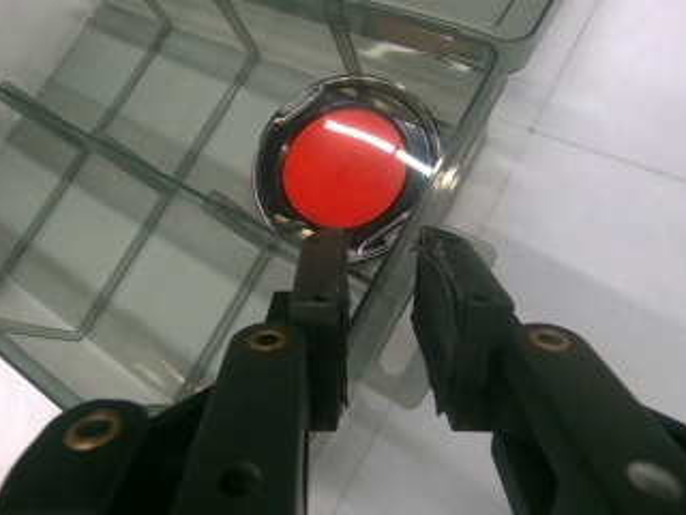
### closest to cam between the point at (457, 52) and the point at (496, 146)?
the point at (457, 52)

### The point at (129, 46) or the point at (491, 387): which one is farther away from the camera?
the point at (129, 46)

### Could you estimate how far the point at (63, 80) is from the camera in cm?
roughly 20.5 cm

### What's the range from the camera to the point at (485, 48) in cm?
roughly 11.1 cm

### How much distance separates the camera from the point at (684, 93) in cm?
roughly 13.7 cm

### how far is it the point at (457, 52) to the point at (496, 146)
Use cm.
roughly 3.9 cm

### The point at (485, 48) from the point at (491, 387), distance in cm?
roughly 8.1 cm

